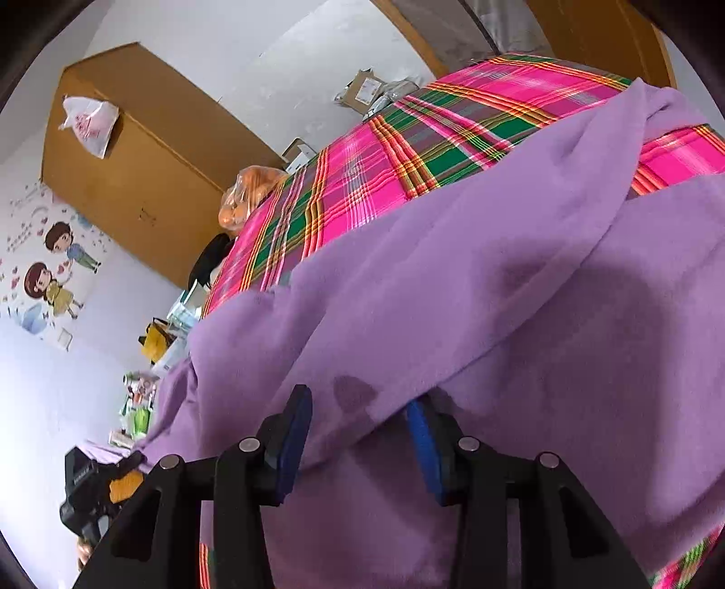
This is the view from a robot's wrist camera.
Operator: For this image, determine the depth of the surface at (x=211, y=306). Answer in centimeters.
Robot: 44.4 centimeters
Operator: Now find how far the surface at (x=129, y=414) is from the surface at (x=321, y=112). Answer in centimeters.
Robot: 173.6 centimeters
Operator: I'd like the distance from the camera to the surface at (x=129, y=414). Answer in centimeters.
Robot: 86.7 centimeters
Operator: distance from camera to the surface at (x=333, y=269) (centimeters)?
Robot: 17.3 centimeters
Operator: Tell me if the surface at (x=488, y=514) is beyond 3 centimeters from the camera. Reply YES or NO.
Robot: YES
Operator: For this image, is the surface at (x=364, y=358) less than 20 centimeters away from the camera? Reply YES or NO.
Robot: YES
